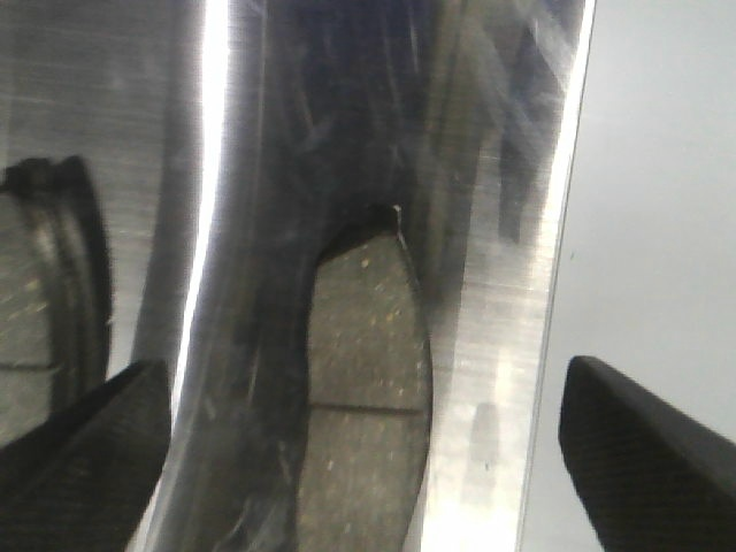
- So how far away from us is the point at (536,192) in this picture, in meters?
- ~0.180 metres
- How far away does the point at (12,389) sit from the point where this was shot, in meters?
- ~0.170 metres
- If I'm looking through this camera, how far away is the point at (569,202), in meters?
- ~0.187 metres
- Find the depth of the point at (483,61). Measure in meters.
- ~0.180 metres
